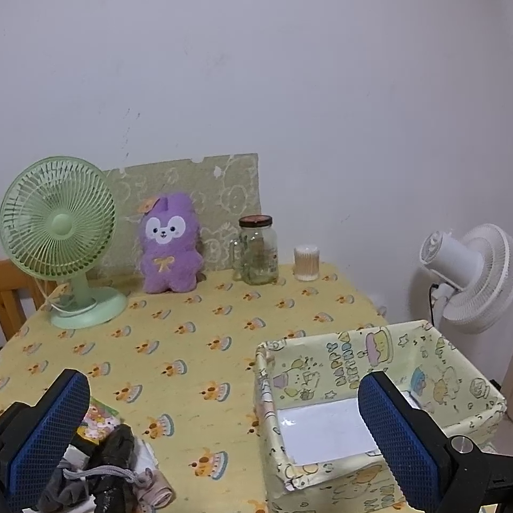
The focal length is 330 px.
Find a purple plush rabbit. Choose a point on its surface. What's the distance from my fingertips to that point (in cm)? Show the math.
Where the fingertips would meet: pixel (226, 371), depth ~ 12.9 cm
Purple plush rabbit: pixel (171, 262), depth ~ 69.6 cm
Forward = object depth - fingertip depth = 69.6 - 12.9 = 56.7 cm
Right of the fingertips ~ -11.2 cm
Down from the fingertips ~ -7.4 cm
Total distance = sqrt(forward**2 + right**2 + down**2) = sqrt(56.7**2 + (-11.2)**2 + (-7.4)**2) = 58.3 cm
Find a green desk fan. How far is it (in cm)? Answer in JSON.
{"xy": [58, 211], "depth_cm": 48.1}
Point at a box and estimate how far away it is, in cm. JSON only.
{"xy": [307, 380], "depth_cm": 32.5}
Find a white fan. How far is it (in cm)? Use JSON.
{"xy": [479, 267], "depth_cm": 62.3}
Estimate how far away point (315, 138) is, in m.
0.72
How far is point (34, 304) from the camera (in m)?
0.81
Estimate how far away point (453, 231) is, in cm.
80.2
